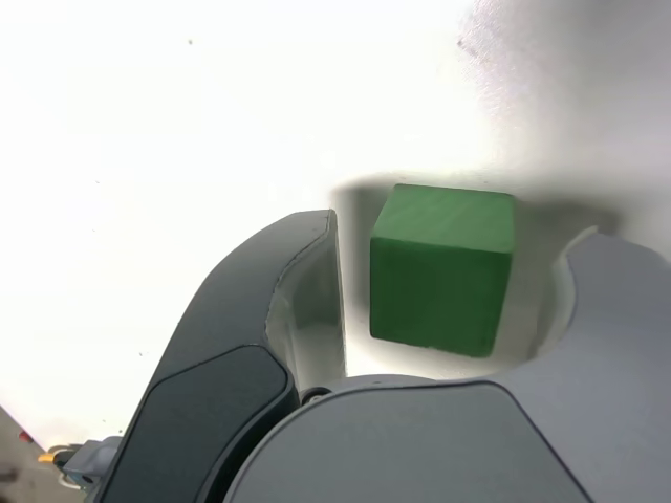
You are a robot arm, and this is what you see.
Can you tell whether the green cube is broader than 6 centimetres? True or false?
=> false
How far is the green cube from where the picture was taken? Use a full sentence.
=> From the lens, the green cube is about 11.5 centimetres away.
